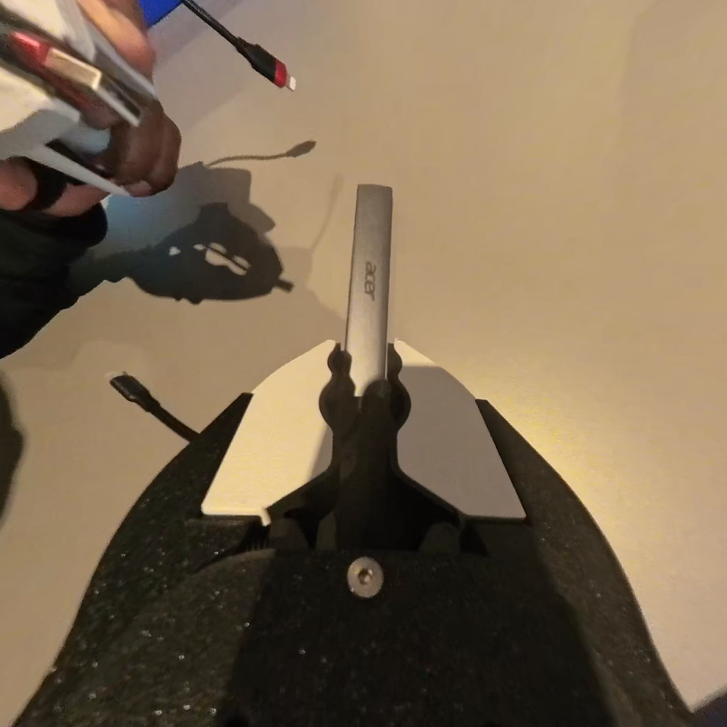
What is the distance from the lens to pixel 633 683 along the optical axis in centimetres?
4.1

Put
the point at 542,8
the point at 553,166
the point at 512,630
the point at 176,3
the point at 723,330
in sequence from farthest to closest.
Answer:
the point at 176,3 → the point at 542,8 → the point at 553,166 → the point at 723,330 → the point at 512,630

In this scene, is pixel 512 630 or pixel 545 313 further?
pixel 545 313

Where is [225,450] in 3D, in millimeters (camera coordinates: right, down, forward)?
(-34, 21, 74)

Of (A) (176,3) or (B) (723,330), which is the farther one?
(A) (176,3)

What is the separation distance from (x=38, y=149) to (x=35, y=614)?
0.244 metres

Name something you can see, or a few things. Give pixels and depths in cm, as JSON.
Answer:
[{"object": "slim grey hub", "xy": [370, 267], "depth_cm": 14.7}]

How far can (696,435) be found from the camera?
118 mm

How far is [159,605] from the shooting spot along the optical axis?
0.148 feet

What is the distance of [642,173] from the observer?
0.490ft

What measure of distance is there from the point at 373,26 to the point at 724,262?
0.277 m

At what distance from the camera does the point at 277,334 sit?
183mm

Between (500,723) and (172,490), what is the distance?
0.066m

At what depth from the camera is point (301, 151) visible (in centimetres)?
21.8

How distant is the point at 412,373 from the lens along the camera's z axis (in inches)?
3.98

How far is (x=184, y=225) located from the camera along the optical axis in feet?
0.759

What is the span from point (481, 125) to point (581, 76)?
5.7 cm

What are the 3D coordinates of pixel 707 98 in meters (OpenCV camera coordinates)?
(0.169, -0.130, 0.150)
